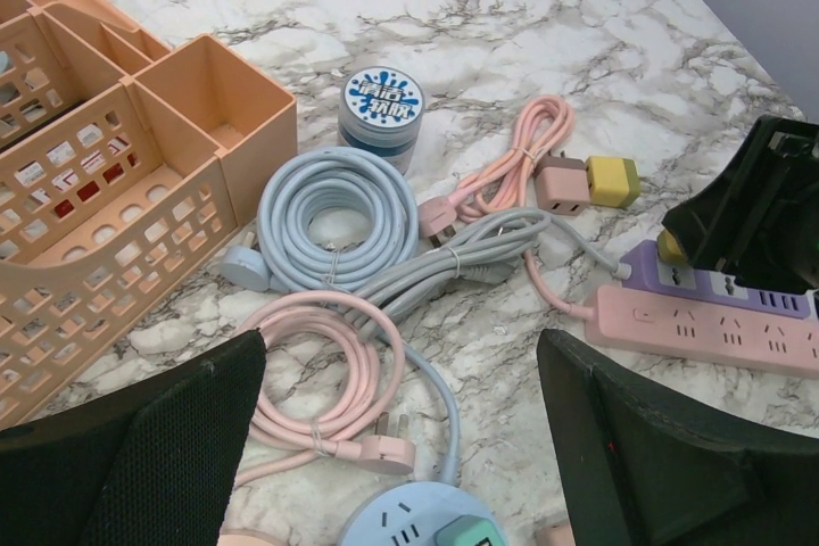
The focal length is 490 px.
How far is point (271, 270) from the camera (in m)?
0.332
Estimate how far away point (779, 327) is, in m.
0.407
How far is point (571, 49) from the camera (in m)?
0.544
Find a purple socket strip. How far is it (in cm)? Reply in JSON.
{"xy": [660, 278], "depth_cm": 40.1}
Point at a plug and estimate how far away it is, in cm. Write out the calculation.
Position in the image: (563, 196)
Edges: (558, 155), (565, 214)
Size in pixels = √((565 - 558)² + (214 - 155)²) = 59 px
Physical size ≈ 5.2 cm
Distance = focal length · physical size / size in pixels = 490 · 5.2 / 59 = 43.2 cm
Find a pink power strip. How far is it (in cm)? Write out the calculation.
Position in the image: (646, 323)
Edges: (715, 363), (724, 306)
Size in pixels = √((724 - 715)² + (363 - 306)²) = 58 px
Physical size ≈ 4.8 cm
Distance = focal length · physical size / size in pixels = 490 · 4.8 / 58 = 40.6 cm
